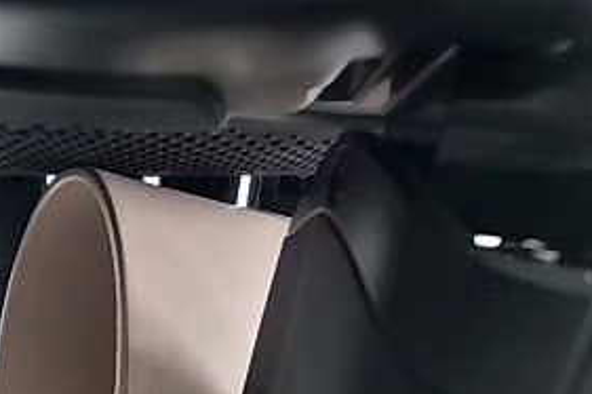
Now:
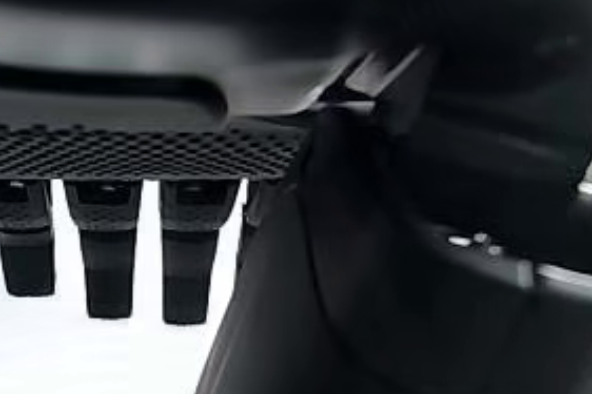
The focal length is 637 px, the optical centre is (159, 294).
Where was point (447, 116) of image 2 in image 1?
on the gripper
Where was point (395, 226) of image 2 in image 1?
on the gripper
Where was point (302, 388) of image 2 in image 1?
on the gripper
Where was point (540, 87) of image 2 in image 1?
on the gripper
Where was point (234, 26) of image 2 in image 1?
on the gripper
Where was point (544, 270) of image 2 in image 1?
on the gripper
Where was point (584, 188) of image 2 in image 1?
on the gripper
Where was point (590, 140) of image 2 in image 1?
on the gripper
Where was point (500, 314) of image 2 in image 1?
on the gripper
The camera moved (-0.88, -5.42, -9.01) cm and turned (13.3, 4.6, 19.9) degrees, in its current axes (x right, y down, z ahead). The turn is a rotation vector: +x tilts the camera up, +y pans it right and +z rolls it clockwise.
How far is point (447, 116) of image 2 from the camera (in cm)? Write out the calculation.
Same point in image 1: it moves with the camera, so can't triangulate
Depth: about 6.0 cm
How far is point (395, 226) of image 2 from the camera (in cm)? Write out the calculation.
Same point in image 1: it moves with the camera, so can't triangulate
Depth: about 6.2 cm
